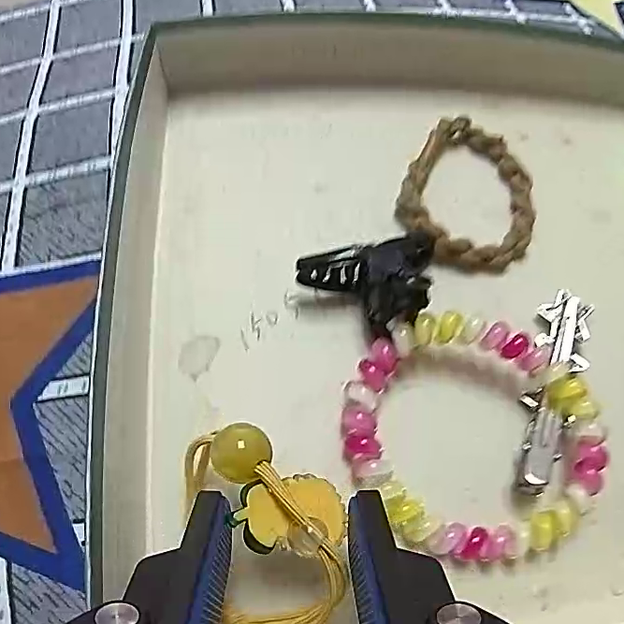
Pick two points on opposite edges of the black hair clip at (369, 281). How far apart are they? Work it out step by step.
True size ≈ 2.6 cm
Endpoints: (362, 246), (382, 337)
Size in the image = √((382 − 362)² + (337 − 246)²) = 93 px
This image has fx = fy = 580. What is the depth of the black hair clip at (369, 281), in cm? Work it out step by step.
Depth = focal length × true size ÷ size in the image = 580 × 2.6 ÷ 93 = 16.2 cm
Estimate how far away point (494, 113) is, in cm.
20.0
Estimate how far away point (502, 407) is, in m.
0.154
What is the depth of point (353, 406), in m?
0.147
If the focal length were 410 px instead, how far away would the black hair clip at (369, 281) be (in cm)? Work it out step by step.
Depth = focal length × true size ÷ size in the image = 410 × 2.6 ÷ 93 = 11.5 cm
